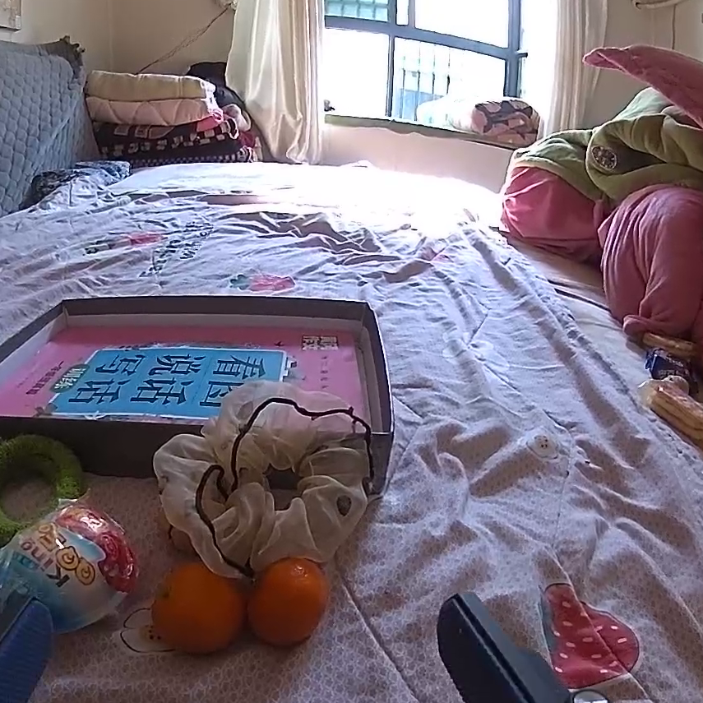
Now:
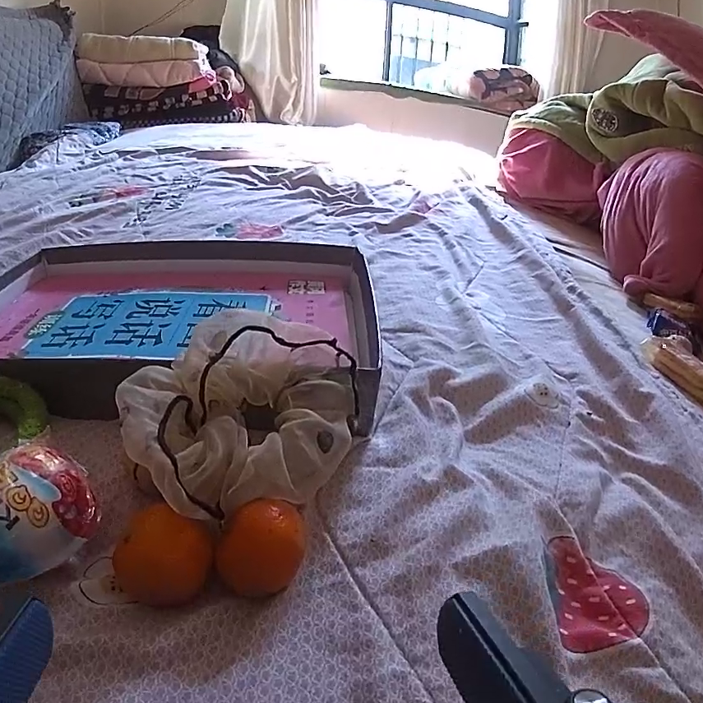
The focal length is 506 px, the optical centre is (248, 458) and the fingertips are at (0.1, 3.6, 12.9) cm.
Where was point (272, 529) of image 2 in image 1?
[297, 585]
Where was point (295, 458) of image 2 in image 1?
[317, 521]
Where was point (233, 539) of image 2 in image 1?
[263, 594]
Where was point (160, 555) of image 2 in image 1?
[197, 609]
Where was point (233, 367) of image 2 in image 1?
[260, 435]
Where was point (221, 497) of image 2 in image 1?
[251, 556]
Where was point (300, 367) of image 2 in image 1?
[320, 434]
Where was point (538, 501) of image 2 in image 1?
[537, 552]
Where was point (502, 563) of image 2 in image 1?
[503, 611]
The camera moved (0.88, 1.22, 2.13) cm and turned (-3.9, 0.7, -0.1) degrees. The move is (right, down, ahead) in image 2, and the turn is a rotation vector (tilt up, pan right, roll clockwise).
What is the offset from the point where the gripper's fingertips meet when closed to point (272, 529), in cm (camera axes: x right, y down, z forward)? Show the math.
Same point in image 1: (297, 585)
Lens distortion: too large to triangulate
Depth by eye: about 17.9 cm
Right of the camera = (x - centre x) * depth / focal length = (272 - 248) * 17.9 / 506 = 0.8 cm
Down from the camera = (y - centre y) * depth / focal length = (529 - 458) * 17.9 / 506 = 2.5 cm
Offset = (right, down, depth) - fingertips = (0.8, 2.5, 17.9) - (0.1, 3.6, 12.9) = (0.7, -1.1, 5.0) cm
Between the fingers? no
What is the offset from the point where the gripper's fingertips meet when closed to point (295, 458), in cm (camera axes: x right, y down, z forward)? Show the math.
Same point in image 1: (317, 521)
Lens distortion: small
Without the rotation = (317, 521) rotated by (3.9, -0.7, 0.1) degrees = (310, 486)
Shift in y = 486 - 458 = 28 px
Pixels from centre = 486 - 458 = 28 px
Depth = (focal length * move down - pixels from centre * move ahead) / shift = (506 * 1.22 - 28 * 2.13) / 28 = (617.32 - 59.64) / 28 = 557.68 / 28 = 19.9 cm
Right of the camera = (x - centre x) * depth / focal length = (295 - 248) * 19.9 / 506 = 1.8 cm
Down from the camera = (y - centre y) * depth / focal length = (458 - 458) * 19.9 / 506 = 0.0 cm
Offset = (right, down, depth) - fingertips = (1.8, 0.0, 19.9) - (0.1, 3.6, 12.9) = (1.7, -3.6, 7.0) cm
Between the fingers? no
